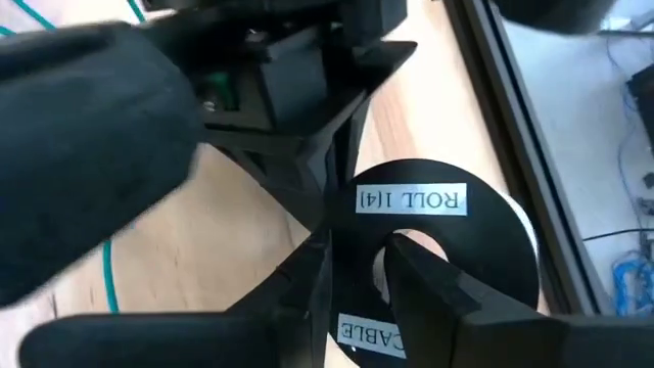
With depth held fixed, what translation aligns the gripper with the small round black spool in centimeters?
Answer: 3.4 to the right, then 0.8 up
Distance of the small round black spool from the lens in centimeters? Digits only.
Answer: 9.5
